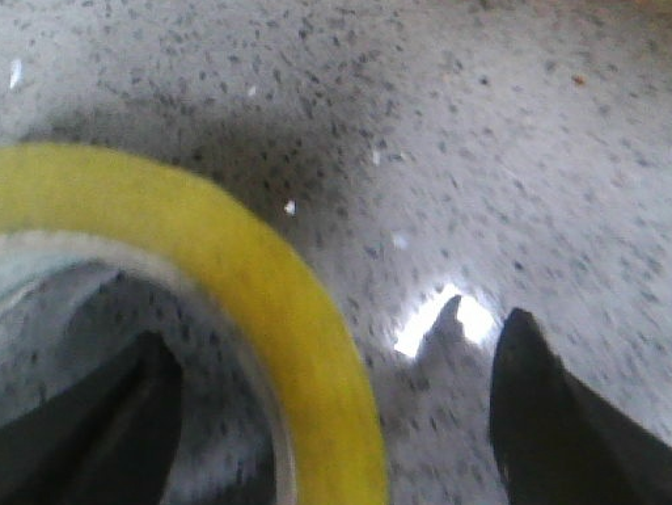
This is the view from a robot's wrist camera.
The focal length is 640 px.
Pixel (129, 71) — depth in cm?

15.7 cm

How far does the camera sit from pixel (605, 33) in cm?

15.8 cm

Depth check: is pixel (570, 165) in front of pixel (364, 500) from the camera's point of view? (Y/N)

N

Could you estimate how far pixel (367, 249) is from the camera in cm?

15.5 cm

